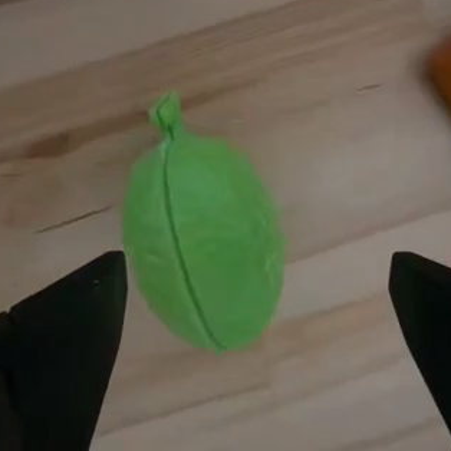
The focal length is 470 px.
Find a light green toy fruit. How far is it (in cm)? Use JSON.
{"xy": [203, 263], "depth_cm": 13.3}
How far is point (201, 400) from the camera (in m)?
0.187
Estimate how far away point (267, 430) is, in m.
0.193
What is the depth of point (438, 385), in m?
0.087
